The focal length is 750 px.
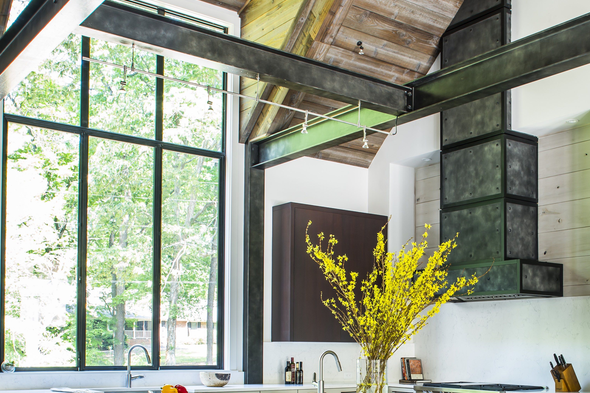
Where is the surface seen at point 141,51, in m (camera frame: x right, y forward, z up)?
(-1.30, 6.92, 1.24)

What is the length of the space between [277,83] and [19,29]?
5.24ft

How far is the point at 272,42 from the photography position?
7278 mm

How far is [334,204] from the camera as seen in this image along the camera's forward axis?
825 cm

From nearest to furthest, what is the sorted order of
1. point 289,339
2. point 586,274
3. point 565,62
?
point 565,62
point 586,274
point 289,339

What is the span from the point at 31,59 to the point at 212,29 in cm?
314

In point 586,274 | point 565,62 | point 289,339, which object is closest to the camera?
point 565,62

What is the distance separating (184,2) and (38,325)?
329 centimetres

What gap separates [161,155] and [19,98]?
50.1 inches

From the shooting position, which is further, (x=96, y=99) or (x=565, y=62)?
(x=96, y=99)

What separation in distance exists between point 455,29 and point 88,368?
4.61m

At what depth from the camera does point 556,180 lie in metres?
6.59

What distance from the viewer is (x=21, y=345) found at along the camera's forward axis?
649cm

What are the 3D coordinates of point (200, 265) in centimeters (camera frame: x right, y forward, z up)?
(-90, 749, -68)

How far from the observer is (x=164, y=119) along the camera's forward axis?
745 centimetres

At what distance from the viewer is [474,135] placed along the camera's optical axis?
22.6ft

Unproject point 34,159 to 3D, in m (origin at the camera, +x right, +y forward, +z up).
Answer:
(-2.16, 6.76, 0.29)

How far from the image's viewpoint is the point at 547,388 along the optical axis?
6.34 m

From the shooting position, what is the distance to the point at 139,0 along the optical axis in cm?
730

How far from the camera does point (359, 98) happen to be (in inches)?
220

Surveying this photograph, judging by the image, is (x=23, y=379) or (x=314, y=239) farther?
(x=314, y=239)

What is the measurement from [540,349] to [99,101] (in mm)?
4571
